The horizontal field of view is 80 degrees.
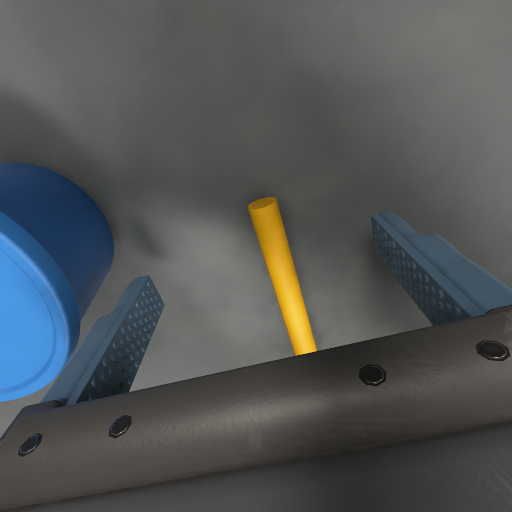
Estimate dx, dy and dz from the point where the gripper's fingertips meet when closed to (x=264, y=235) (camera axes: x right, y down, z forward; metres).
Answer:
(0.002, -0.015, 0.012)

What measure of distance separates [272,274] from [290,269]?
11 mm

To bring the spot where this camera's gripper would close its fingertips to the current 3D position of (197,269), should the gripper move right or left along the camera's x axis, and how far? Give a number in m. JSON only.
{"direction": "left", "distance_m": 0.039}

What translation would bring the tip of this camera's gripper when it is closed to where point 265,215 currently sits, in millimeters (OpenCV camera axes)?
(3, -25, 6)

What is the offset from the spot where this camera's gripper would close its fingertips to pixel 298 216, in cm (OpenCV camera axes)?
(2.2, -2.6, 2.3)

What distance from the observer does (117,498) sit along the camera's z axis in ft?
0.162

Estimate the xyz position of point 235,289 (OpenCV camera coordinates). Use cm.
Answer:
(-1.3, 2.2, 19.9)

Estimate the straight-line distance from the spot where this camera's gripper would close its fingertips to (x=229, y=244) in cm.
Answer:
3.7

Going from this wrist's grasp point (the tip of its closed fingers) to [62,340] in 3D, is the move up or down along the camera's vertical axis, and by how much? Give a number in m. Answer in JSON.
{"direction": "down", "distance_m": 0.030}

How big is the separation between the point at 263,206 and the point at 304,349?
10.3cm

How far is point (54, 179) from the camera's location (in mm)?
153

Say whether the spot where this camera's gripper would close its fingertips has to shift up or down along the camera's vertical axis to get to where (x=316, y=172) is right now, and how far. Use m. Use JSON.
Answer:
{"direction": "up", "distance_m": 0.049}

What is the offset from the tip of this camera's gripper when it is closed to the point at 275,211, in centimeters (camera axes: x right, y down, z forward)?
(0.8, -2.7, 0.8)

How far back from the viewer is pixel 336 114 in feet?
0.496

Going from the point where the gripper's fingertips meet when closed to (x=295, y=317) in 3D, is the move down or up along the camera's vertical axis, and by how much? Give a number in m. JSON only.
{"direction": "down", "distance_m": 0.035}

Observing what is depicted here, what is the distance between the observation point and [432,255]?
0.101 metres

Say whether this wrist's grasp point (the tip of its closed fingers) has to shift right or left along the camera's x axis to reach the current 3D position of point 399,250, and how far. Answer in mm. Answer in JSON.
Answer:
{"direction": "right", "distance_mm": 52}

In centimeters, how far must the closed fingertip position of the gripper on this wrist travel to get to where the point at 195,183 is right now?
5.7

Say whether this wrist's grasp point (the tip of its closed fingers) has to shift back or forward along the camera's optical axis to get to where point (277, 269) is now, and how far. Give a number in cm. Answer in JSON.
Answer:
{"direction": "forward", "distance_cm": 2.2}
